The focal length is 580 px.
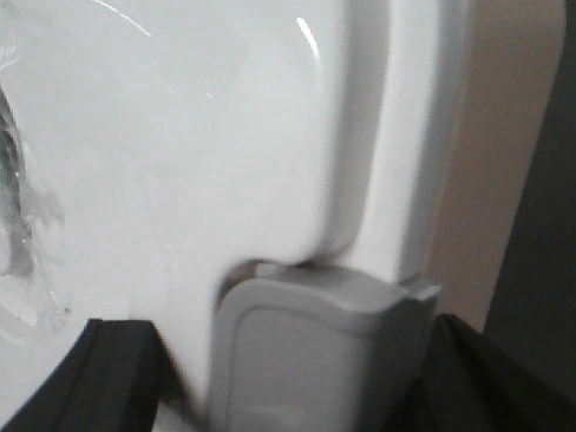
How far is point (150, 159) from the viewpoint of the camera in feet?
0.332

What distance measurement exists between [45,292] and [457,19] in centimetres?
11.5

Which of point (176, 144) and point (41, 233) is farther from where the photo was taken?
point (41, 233)

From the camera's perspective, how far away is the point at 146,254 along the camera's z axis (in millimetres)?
107

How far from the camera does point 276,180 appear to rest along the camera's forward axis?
8.3 centimetres

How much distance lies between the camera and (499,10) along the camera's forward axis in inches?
2.95

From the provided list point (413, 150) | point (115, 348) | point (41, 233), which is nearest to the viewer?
point (413, 150)

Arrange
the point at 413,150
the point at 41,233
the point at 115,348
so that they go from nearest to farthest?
the point at 413,150 < the point at 115,348 < the point at 41,233

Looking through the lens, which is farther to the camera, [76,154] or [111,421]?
[76,154]

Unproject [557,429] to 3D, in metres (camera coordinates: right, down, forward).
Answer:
(0.033, 0.026, 0.076)

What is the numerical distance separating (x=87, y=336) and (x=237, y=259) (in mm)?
31

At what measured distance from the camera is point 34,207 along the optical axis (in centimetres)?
13.6

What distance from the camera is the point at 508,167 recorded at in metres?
0.094

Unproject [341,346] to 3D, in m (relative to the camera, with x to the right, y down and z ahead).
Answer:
(0.007, 0.017, 0.078)

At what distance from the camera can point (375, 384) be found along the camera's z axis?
83 mm

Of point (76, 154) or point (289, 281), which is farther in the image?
point (76, 154)

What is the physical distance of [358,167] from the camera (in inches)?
3.06

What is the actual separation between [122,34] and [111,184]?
0.093ft

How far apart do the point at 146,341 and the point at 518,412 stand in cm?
5.9

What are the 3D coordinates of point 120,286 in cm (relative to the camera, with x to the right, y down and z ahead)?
(-3.3, 1.4, 11.4)

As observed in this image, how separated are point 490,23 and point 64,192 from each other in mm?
89

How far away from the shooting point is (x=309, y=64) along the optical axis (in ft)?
0.246

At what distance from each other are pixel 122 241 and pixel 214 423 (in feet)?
0.123
